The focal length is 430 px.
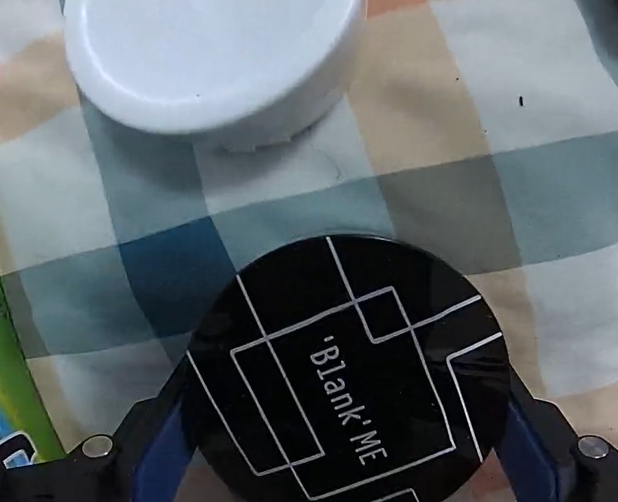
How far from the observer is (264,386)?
0.300 ft

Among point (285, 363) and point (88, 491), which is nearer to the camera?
point (88, 491)

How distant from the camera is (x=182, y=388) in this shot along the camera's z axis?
9.4 centimetres

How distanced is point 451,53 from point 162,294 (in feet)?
0.30

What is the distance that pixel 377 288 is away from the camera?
88 millimetres

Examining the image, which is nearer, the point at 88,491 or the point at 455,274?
the point at 88,491

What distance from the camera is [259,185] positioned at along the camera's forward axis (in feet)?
0.33

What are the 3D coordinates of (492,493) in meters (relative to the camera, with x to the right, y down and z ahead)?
(0.052, 0.071, 0.103)

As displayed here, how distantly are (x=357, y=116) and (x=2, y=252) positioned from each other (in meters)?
0.11

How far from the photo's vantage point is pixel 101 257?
0.11 meters

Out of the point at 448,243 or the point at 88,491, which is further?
the point at 448,243

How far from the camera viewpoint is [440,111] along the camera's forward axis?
9.1cm

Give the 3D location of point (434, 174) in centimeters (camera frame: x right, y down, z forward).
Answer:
(2.8, -1.7, 9.4)

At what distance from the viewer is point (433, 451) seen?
0.09 metres

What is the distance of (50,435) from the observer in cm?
11.8

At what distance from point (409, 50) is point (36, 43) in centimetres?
11.2

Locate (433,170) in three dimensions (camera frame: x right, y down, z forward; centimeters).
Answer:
(2.8, -1.8, 9.3)

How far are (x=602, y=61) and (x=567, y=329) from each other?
0.07 meters

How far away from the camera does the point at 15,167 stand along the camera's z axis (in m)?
0.11

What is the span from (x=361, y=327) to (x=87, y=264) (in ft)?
0.25

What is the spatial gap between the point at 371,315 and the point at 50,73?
11.4cm
